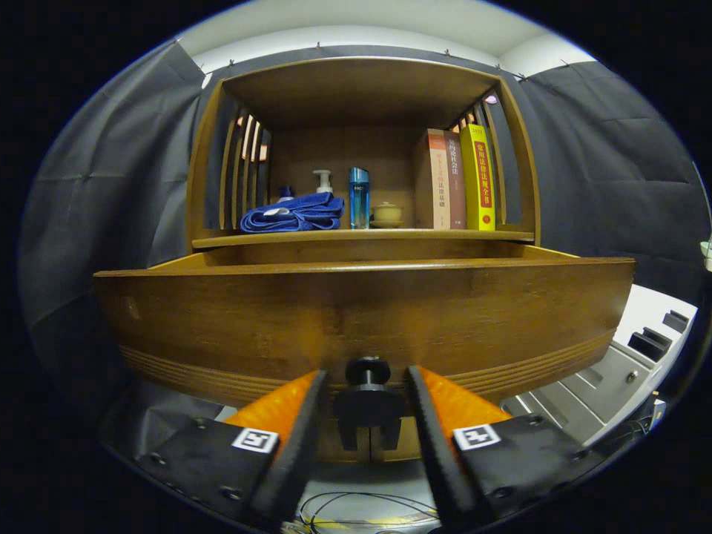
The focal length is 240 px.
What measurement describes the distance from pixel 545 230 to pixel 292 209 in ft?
3.633

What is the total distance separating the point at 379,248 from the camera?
36.2 centimetres

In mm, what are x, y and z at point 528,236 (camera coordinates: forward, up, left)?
(310, 59, -269)

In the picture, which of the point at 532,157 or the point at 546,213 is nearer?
the point at 532,157

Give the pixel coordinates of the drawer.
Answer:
(364, 319)

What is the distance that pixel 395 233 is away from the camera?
1.062 feet

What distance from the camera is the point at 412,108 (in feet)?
1.649

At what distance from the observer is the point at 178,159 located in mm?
819

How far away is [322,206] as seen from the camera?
0.445 m

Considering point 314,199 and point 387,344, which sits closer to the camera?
point 387,344

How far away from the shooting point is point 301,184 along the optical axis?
2.174 ft

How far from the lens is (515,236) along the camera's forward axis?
31.4 centimetres

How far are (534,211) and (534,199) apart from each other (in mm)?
24

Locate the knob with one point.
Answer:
[368, 369]

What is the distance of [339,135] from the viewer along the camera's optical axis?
636 mm

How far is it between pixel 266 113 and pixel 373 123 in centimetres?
31.5

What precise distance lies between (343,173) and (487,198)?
1.344ft

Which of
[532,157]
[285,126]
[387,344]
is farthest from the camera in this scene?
[285,126]

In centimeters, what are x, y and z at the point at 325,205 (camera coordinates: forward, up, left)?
(46.9, 14.0, 6.2)
